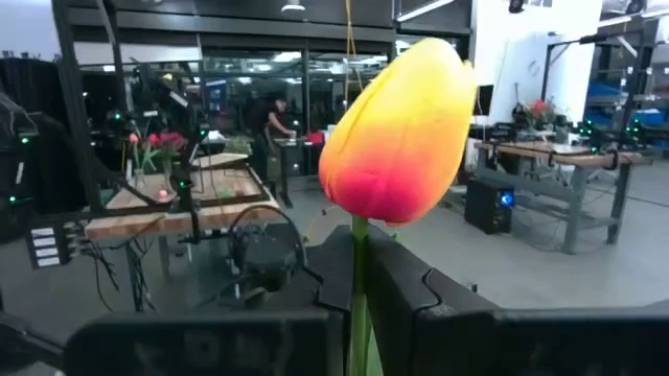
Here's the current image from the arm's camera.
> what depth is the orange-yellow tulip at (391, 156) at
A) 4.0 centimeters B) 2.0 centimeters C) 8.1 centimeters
C)
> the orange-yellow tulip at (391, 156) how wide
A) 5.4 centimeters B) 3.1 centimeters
B)
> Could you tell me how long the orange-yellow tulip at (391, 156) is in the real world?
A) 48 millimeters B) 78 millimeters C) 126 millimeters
A)
